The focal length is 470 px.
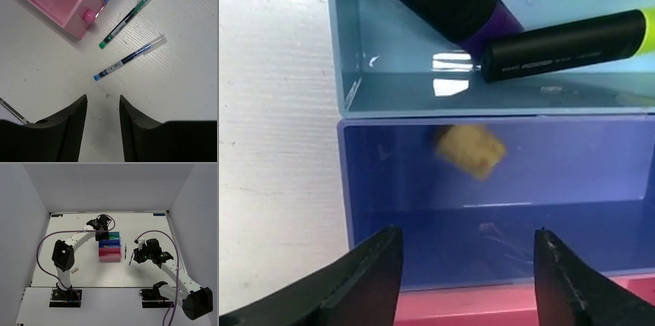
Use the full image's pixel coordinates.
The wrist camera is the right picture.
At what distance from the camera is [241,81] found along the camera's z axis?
0.232 meters

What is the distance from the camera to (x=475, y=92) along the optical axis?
197 millimetres

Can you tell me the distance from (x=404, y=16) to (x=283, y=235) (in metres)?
0.134

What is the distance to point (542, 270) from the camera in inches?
4.80

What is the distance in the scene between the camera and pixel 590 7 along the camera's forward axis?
0.739 ft

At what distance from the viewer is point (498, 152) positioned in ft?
0.796

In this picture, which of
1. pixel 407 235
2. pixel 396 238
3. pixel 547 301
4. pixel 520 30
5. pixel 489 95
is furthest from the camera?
pixel 407 235

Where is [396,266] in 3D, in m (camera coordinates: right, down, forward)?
(-0.012, 0.032, 0.143)

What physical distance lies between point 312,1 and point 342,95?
3.14 inches

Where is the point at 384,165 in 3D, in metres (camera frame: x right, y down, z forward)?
(-0.026, 0.002, 0.248)

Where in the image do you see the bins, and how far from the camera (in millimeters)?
[588, 218], 247 millimeters

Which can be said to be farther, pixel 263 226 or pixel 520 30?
pixel 263 226

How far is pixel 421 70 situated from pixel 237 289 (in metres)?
0.164

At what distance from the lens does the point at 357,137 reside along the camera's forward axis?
0.669 feet

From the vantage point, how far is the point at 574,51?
20.4cm

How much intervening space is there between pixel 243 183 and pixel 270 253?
43mm

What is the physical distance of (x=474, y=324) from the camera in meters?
0.280

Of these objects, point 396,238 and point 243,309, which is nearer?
point 243,309
